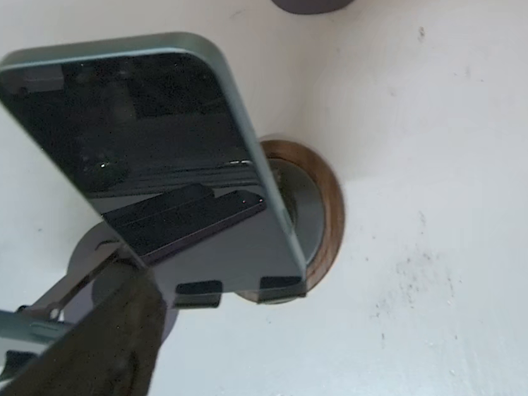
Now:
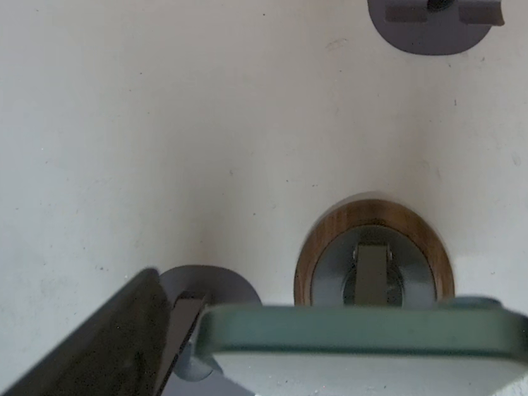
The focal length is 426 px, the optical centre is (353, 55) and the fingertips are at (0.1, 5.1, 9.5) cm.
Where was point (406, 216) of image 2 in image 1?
[298, 150]
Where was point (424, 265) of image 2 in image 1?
[314, 189]
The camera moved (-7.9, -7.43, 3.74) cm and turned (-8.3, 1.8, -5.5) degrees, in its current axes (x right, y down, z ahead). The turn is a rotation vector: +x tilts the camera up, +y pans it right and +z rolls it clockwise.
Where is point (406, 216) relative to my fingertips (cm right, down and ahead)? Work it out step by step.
Same point in image 1: (298, 150)
Lens distortion: small
Without the rotation = (298, 150) rotated by (8.3, -1.8, 5.5) degrees = (280, 81)
Shift in y = 81 − 216 = -135 px
Pixels from centre = 81 − 55 = 26 px
Depth = (focal length × move down − pixels from centre × move ahead) ÷ shift = (426 × (-7.43) − 26 × 3.74) ÷ (-135) = (-3165.18 − 97.24) ÷ (-135) = -3262.42 ÷ (-135) = 24.2 cm
Right of the camera ≈ 3.0 cm
Down from the camera ≈ 8.6 cm
From the fingertips = (right, down, depth) − fingertips = (3.0, 8.6, 24.2) − (0.1, 5.1, 9.5) = (2.9, 3.5, 14.7) cm
Would the fingertips close on that exact spot? no
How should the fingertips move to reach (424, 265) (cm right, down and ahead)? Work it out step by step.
Same point in image 1: (314, 189)
Lens distortion: small
Without the rotation = (314, 189) rotated by (8.3, -1.8, 5.5) degrees = (293, 119)
Shift in y = 119 − 265 = -146 px
Pixels from centre = 119 − 55 = 64 px
Depth = (focal length × move down − pixels from centre × move ahead) ÷ shift = (426 × (-7.43) − 64 × 3.74) ÷ (-146) = (-3165.18 − 239.36) ÷ (-146) = -3404.54 ÷ (-146) = 23.3 cm
Right of the camera ≈ 3.9 cm
Down from the camera ≈ 10.8 cm
From the fingertips = (right, down, depth) − fingertips = (3.9, 10.8, 23.3) − (0.1, 5.1, 9.5) = (3.8, 5.7, 13.8) cm
Would the fingertips close on that exact spot? no
